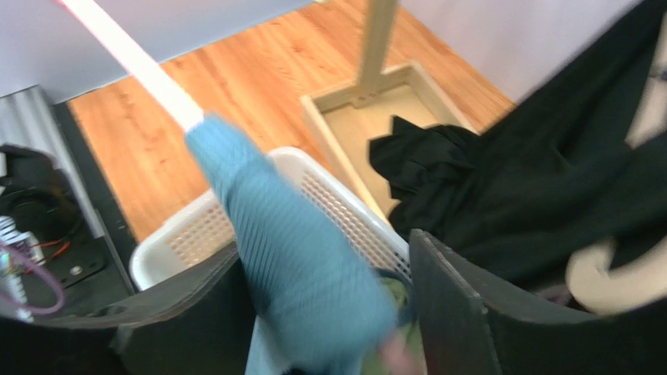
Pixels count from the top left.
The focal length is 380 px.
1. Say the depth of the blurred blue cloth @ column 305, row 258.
10.6 centimetres.
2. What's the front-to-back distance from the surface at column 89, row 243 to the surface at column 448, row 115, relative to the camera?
11.9 centimetres.
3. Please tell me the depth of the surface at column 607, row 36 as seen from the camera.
38.0 centimetres.
